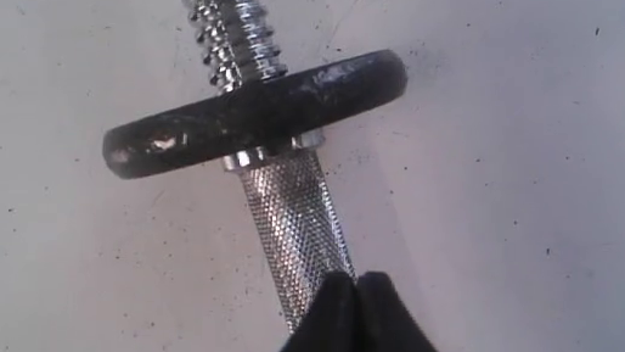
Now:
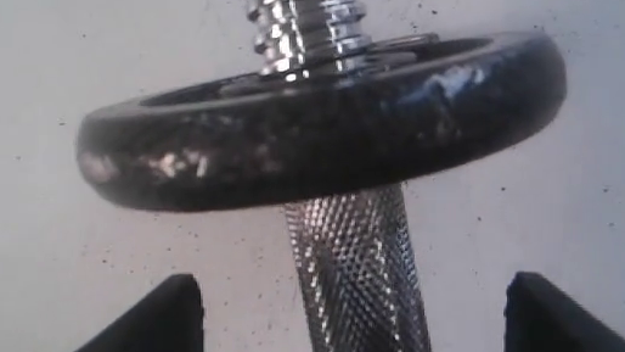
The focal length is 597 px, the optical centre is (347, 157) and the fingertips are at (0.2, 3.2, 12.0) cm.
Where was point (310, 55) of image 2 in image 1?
[245, 79]
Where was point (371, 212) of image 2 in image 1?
[297, 173]
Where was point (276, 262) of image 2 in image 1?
[246, 242]
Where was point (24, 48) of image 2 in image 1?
[44, 106]
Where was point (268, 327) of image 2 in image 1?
[245, 292]
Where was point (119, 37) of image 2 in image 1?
[113, 91]
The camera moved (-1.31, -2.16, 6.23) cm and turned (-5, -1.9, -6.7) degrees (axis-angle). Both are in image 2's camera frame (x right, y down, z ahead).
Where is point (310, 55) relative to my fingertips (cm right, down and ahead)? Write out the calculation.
In image 1: (245, 79)
Lens distortion: small
Corrected for the turn = (245, 79) rotated by (5, 1.9, 6.7) degrees = (277, 15)
Parallax in y = 15 - 55 = -40 px
Pixels from centre = 15 - 157 = -142 px
Depth = (focal length * move down - pixels from centre * move ahead) / parallax = (597 * (-2.16) - (-142) * 6.23) / (-40) = (-1289.52 - (-884.66)) / (-40) = -404.86 / (-40) = 10.1 cm
Right of the camera = (x - centre x) * depth / focal length = (310 - 347) * 10.1 / 597 = -0.6 cm
Down from the camera = (y - centre y) * depth / focal length = (55 - 157) * 10.1 / 597 = -1.7 cm
From the fingertips = (right, down, depth) - fingertips = (-0.6, -1.7, 10.1) - (0.2, 3.2, 12.0) = (-0.8, -4.9, -1.9) cm
Between the fingers? no
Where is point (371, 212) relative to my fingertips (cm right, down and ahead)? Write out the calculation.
In image 1: (297, 173)
Lens distortion: small
Corrected for the turn = (297, 173) rotated by (5, 1.9, 6.7) degrees = (318, 116)
Parallax in y = 116 - 212 = -96 px
Pixels from centre = 116 - 157 = -41 px
Depth = (focal length * move down - pixels from centre * move ahead) / parallax = (597 * (-2.16) - (-41) * 6.23) / (-96) = (-1289.52 - (-255.43)) / (-96) = -1034.09 / (-96) = 10.8 cm
Right of the camera = (x - centre x) * depth / focal length = (371 - 347) * 10.8 / 597 = 0.4 cm
Down from the camera = (y - centre y) * depth / focal length = (212 - 157) * 10.8 / 597 = 1.0 cm
From the fingertips = (right, down, depth) - fingertips = (0.4, 1.0, 10.8) - (0.2, 3.2, 12.0) = (0.2, -2.2, -1.2) cm
Between the fingers? no
